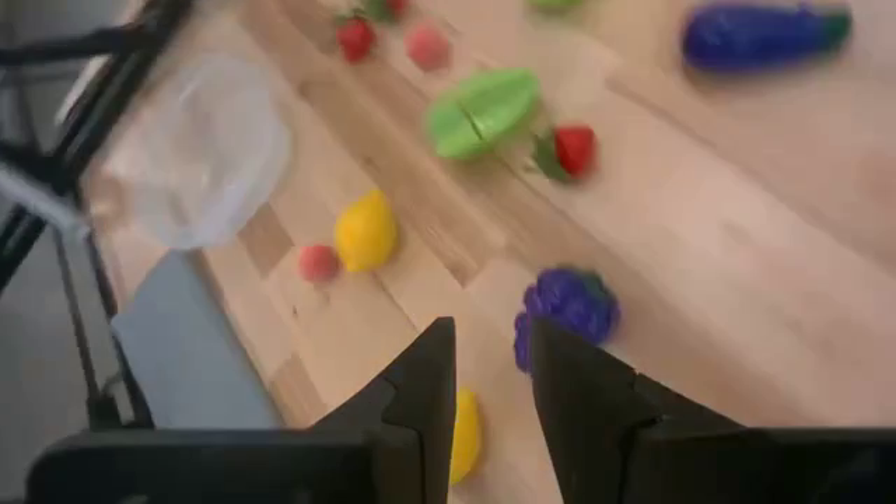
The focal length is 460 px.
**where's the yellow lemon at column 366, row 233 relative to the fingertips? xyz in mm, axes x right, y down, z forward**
(-67, -33, 198)

